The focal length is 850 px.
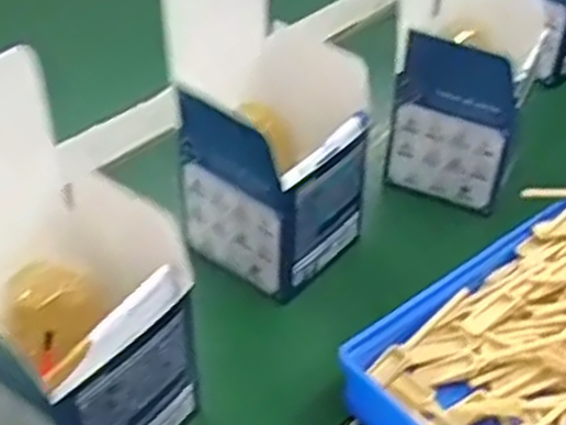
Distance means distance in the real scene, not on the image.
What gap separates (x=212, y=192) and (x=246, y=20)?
100mm

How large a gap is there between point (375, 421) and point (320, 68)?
20.5cm

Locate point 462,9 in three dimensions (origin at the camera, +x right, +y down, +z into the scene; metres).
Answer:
(0.121, -0.137, 0.569)

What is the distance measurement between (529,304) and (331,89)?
0.17 metres

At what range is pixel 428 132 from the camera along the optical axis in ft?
1.80

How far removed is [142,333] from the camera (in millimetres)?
386

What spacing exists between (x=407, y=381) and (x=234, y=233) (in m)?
0.14

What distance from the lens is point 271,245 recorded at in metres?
0.48

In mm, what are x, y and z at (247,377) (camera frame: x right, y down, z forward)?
(-21, 99, 514)

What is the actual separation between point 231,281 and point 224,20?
15.5cm

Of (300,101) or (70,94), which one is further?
(70,94)

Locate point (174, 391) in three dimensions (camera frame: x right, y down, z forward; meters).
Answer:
(-0.053, 0.088, 0.425)

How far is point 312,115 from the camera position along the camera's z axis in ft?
1.65

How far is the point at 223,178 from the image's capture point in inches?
18.99

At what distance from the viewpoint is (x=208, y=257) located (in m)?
0.53

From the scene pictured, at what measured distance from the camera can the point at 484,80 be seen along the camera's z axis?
1.666 feet

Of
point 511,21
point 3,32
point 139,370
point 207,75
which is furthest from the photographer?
point 3,32

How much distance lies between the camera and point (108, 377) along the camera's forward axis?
0.38 metres

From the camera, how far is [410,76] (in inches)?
21.02

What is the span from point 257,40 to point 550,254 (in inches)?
8.38

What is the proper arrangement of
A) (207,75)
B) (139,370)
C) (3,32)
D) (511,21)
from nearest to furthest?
(139,370) < (207,75) < (511,21) < (3,32)

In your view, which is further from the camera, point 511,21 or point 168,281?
point 511,21

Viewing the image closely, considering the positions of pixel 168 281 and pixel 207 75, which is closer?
pixel 168 281
